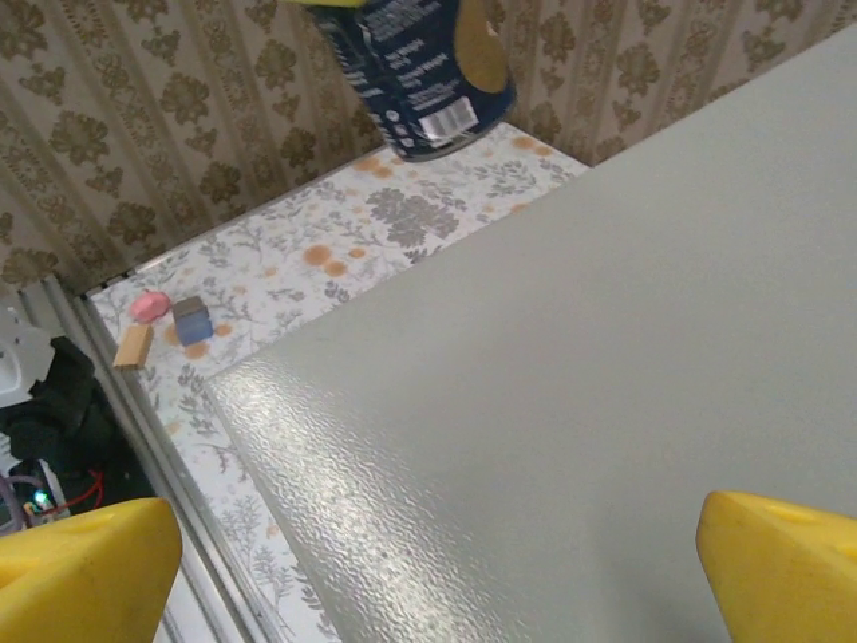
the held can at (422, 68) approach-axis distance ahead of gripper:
17.3 cm
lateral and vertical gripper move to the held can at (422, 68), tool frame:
left 0.4 cm and up 7.5 cm
